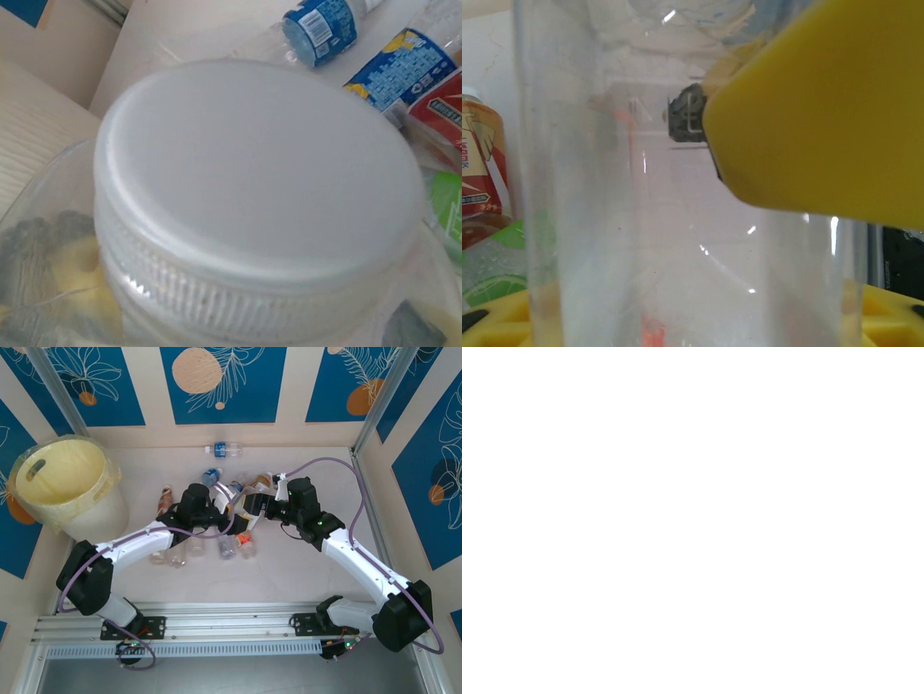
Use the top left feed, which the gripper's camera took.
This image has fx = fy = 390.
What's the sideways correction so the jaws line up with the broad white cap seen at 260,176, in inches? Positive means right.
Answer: 0.4
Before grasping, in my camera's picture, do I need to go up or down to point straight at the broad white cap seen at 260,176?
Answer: up
